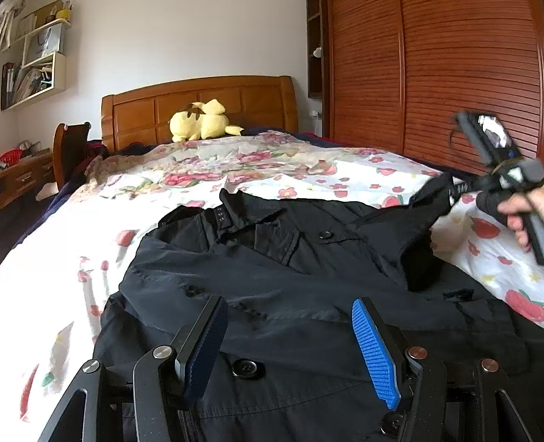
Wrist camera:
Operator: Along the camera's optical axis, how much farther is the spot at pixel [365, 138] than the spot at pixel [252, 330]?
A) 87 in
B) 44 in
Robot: B
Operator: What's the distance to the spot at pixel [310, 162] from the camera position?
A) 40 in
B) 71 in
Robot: A
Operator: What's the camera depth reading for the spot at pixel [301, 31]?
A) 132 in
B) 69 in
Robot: B
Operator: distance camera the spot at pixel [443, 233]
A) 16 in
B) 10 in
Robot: A
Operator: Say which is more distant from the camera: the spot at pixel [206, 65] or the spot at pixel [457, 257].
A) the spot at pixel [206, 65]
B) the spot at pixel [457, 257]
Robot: A
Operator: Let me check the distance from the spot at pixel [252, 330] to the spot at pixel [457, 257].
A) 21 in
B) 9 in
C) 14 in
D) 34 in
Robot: C
